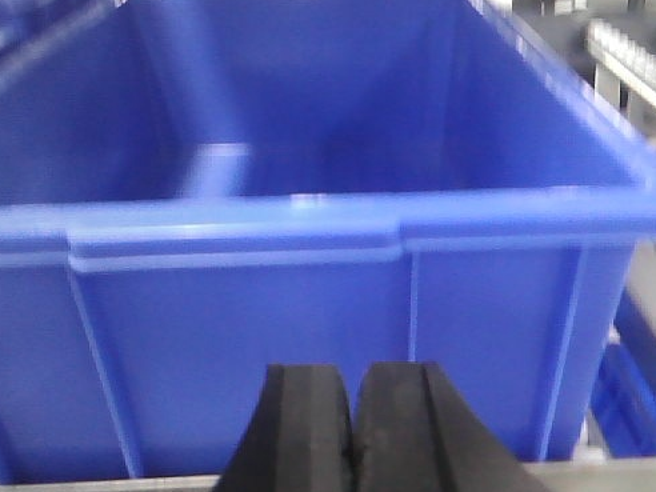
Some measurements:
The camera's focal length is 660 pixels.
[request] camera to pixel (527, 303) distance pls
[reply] 29 cm from the camera.
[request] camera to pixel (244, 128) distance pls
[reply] 70 cm from the camera.
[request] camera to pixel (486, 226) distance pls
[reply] 26 cm from the camera.
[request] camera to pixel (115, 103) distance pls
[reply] 60 cm from the camera.
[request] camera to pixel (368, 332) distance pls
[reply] 30 cm from the camera.
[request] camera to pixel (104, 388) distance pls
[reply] 31 cm from the camera.
